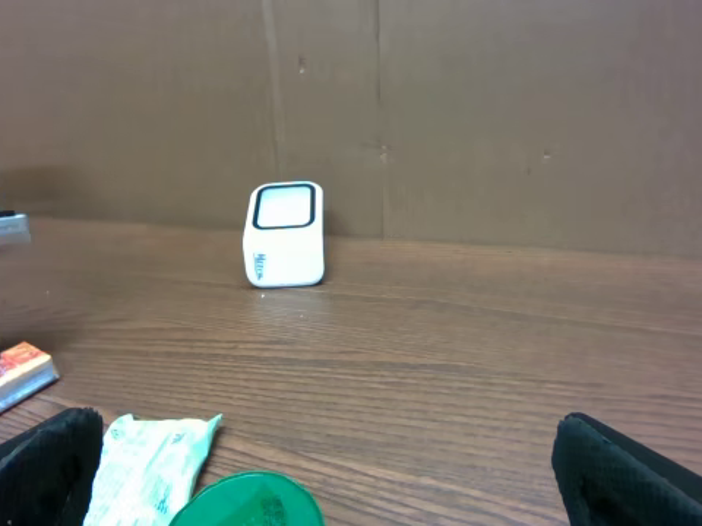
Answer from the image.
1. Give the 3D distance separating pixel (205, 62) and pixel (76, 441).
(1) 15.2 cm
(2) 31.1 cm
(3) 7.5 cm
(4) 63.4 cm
(4)
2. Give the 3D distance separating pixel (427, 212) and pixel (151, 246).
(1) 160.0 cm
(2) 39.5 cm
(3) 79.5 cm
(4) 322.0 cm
(2)
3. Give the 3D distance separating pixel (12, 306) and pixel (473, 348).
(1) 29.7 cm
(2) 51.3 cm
(2)
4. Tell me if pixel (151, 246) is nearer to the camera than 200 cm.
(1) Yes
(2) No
(1)
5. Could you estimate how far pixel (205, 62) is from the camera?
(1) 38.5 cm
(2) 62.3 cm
(2)
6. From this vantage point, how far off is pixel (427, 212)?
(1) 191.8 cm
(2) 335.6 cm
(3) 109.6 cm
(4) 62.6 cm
(4)
